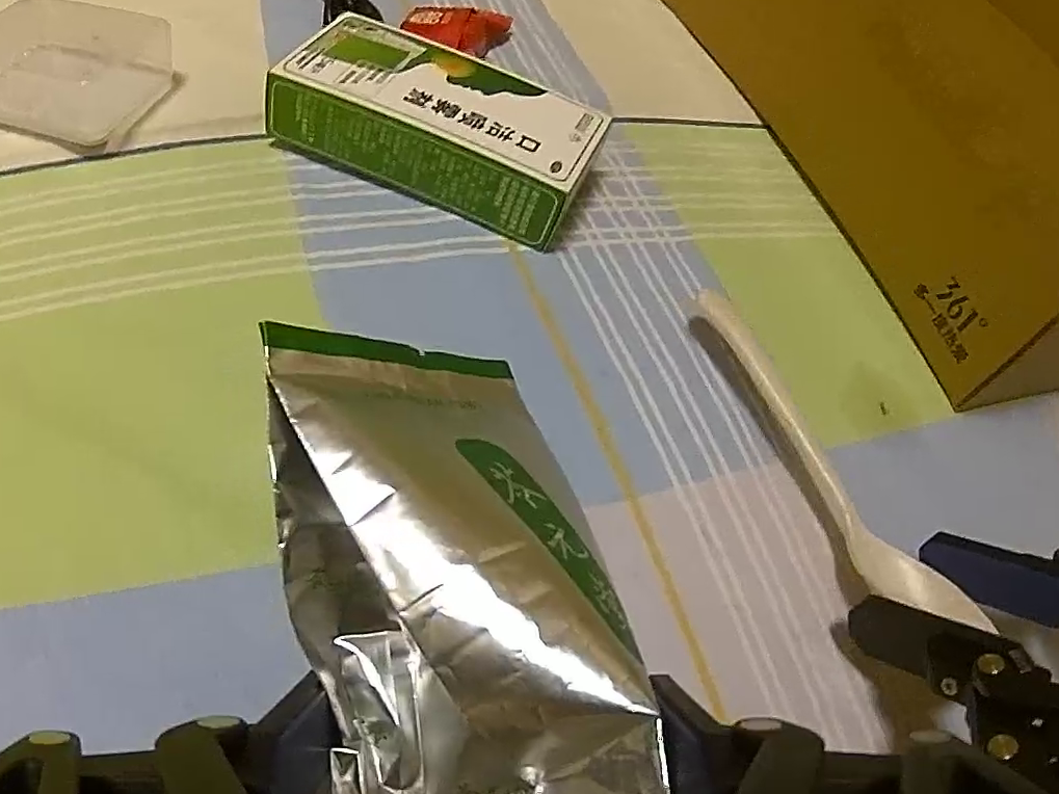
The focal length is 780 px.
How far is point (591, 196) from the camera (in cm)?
27.7
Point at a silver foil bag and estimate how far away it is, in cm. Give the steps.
Position in the image: (453, 601)
Endpoints: (301, 643), (608, 577)
Apparent span = sqrt((608 - 301)^2 + (643 - 577)^2) = 314 px
Physical span: about 5.8 cm
Distance = focal length * physical span / apparent span = 780 * 5.8 / 314 = 14.4 cm
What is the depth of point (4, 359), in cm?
19.4
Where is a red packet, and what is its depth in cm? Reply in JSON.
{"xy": [465, 28], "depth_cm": 28.6}
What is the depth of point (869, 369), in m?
0.270
